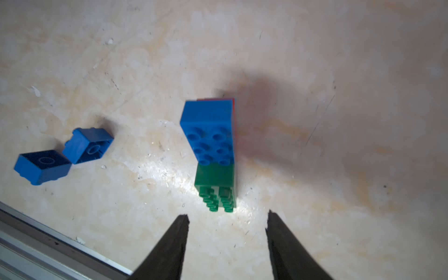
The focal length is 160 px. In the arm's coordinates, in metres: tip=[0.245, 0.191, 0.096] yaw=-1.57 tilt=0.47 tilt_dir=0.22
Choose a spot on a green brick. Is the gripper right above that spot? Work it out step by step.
Green brick: pixel (215, 185)
Where the gripper would land: (231, 200)
Offset right in the picture ~ -0.011 m
Offset up in the picture ~ 0.016 m
Picture right, in the arm's axes = (cos(yaw), sin(yaw)) = (cos(-1.57), sin(-1.57)) = (0.001, -1.000)
Picture up, in the arm's axes = (-sin(yaw), cos(yaw)) = (1.000, 0.001)
Move = offset right * picture right + offset up * picture up = -0.011 * (0.001, -1.000) + 0.016 * (1.000, 0.001) = (0.016, 0.011) m
New position = tip + move = (0.245, 0.191) + (0.016, 0.011) = (0.261, 0.202) m
Distance to move = sqrt(0.016**2 + 0.011**2) = 0.019 m
Lined up (within 0.02 m)? 0.019 < 0.02, so yes
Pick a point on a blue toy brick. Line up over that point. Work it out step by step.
Blue toy brick: pixel (42, 166)
Where the gripper would land: (231, 200)
Offset right in the picture ~ -0.216 m
Offset up in the picture ~ 0.018 m
Picture right, in the arm's axes = (cos(yaw), sin(yaw)) = (cos(-1.57), sin(-1.57)) = (0.001, -1.000)
Picture up, in the arm's axes = (-sin(yaw), cos(yaw)) = (1.000, 0.001)
Move = offset right * picture right + offset up * picture up = -0.216 * (0.001, -1.000) + 0.018 * (1.000, 0.001) = (0.018, 0.216) m
New position = tip + move = (0.245, 0.191) + (0.018, 0.216) = (0.263, 0.407) m
Distance to move = sqrt(0.018**2 + 0.216**2) = 0.217 m
Lined up before moving (within 0.02 m)? 0.217 >= 0.02, so no
